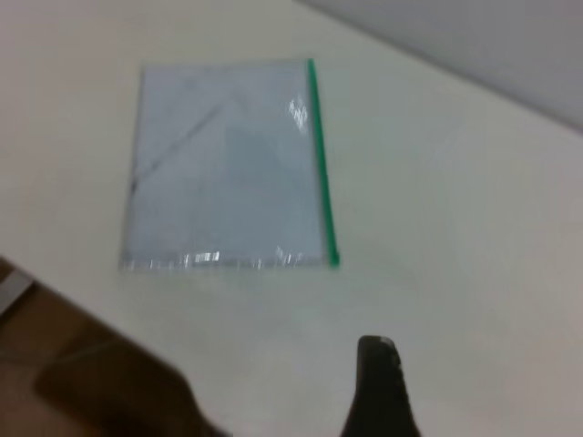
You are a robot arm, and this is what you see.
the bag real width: 23.4 cm.
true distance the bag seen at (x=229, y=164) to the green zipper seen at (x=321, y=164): 11.4 cm.
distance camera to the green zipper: 69.1 cm.
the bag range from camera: 67.5 cm.
